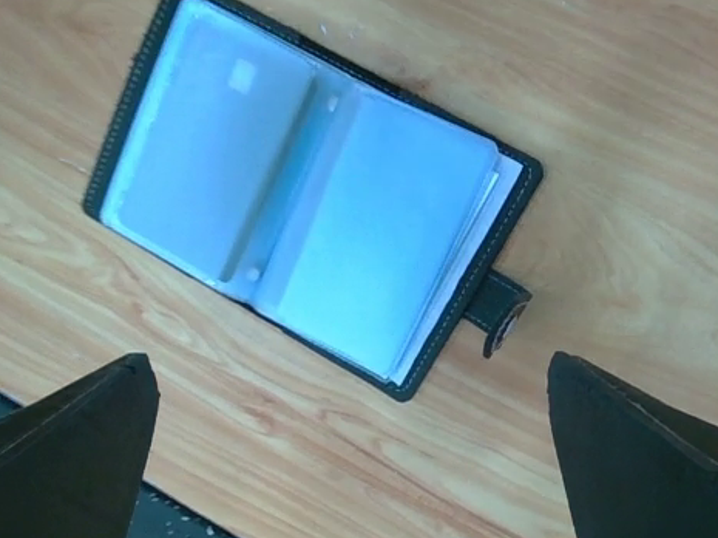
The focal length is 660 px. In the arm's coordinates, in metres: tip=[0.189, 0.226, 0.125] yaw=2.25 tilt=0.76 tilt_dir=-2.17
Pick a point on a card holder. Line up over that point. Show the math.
Card holder: at (312, 183)
Where the gripper would land: (412, 302)
Offset right in the image ≈ -0.037 m
Offset up in the image ≈ 0.044 m
Image right, in the arm's axes = (cos(yaw), sin(yaw)) = (cos(2.25), sin(2.25)) = (-0.628, 0.778)
Image up, in the arm's axes = (-sin(yaw), cos(yaw)) = (-0.778, -0.628)
Move = offset right × image right + offset up × image up = -0.037 × (-0.628, 0.778) + 0.044 × (-0.778, -0.628) = (-0.011, -0.056) m
Goal = tip + move = (0.189, 0.226) + (-0.011, -0.056) = (0.178, 0.170) m
Length of the move = √((-0.011)² + (-0.056)²) = 0.057 m
Lined up already (within 0.02 m)? 0.057 ≥ 0.02, so no
